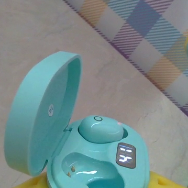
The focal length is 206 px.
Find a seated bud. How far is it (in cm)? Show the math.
Location: (98, 129)
Edges: (78, 127), (123, 132)
Span in the image = √((123 - 78)² + (132 - 127)²) = 45 px
Actual span ≈ 2.1 cm
Distance = focal length · actual span / span in the image = 206 · 2.1 / 45 = 9.6 cm
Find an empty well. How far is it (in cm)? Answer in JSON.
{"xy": [89, 175], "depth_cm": 7.9}
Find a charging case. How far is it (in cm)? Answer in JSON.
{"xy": [97, 187], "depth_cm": 7.8}
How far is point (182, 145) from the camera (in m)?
0.557
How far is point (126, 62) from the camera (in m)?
0.690
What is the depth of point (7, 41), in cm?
45.5
